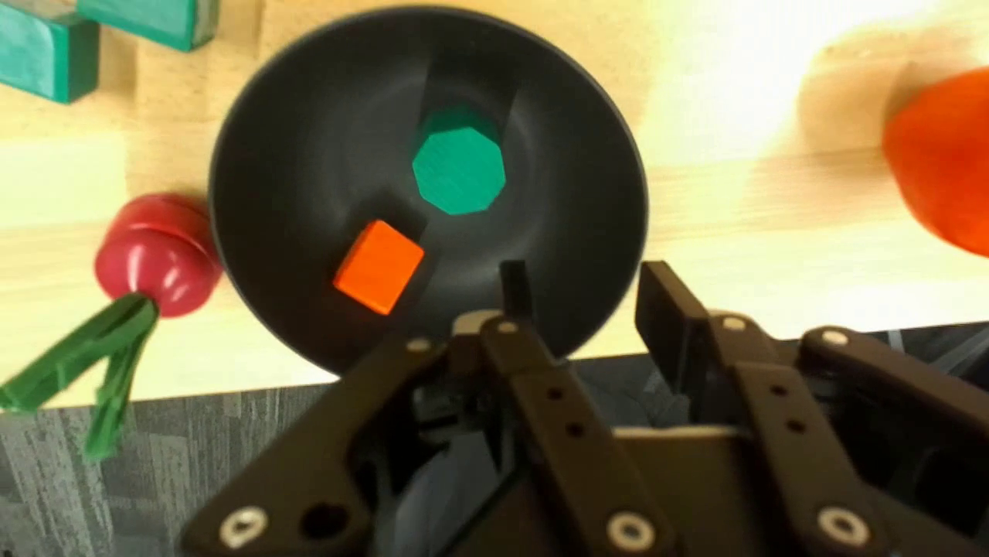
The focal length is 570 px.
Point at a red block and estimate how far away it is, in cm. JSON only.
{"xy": [378, 266], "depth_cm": 27.3}
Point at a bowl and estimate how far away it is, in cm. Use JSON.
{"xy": [568, 209], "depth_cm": 26.8}
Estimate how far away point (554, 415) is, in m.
0.088
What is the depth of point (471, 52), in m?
0.229
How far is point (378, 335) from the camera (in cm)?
28.8
